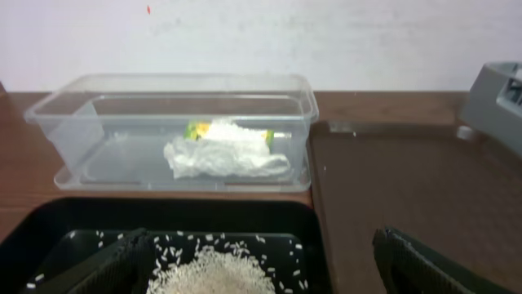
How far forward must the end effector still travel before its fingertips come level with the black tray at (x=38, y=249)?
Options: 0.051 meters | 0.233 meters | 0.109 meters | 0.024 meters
0.109 meters
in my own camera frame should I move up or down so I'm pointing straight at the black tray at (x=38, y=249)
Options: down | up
down
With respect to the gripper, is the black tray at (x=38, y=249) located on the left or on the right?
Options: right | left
left
